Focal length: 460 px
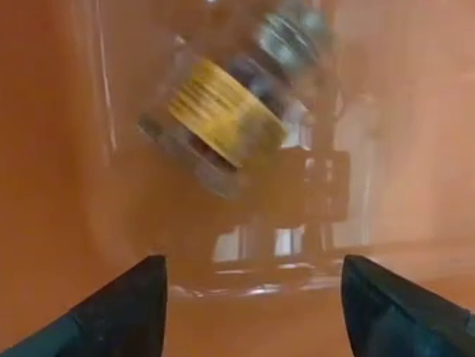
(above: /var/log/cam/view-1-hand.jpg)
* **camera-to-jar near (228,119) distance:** 15 cm
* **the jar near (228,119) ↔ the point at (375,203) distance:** 7 cm
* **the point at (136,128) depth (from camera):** 17 cm
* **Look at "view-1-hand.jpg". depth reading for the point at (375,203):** 18 cm
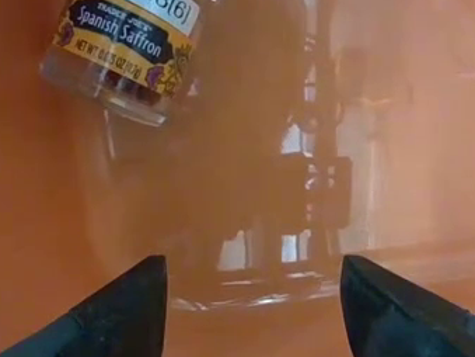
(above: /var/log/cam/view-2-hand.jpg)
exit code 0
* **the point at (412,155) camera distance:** 18 cm
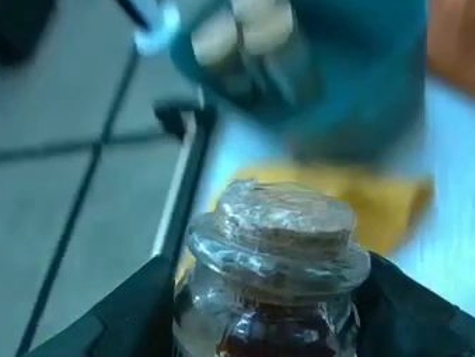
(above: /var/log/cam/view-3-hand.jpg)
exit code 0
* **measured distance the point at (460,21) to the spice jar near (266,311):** 51 cm
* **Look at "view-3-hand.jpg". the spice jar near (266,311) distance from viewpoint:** 8 cm
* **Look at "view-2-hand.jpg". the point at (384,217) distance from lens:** 18 cm
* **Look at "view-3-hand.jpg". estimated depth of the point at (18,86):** 317 cm
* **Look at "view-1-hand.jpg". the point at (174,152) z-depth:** 17 cm
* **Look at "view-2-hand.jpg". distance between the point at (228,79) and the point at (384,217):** 8 cm
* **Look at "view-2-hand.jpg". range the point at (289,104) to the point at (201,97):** 3 cm
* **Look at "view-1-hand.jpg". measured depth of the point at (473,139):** 18 cm
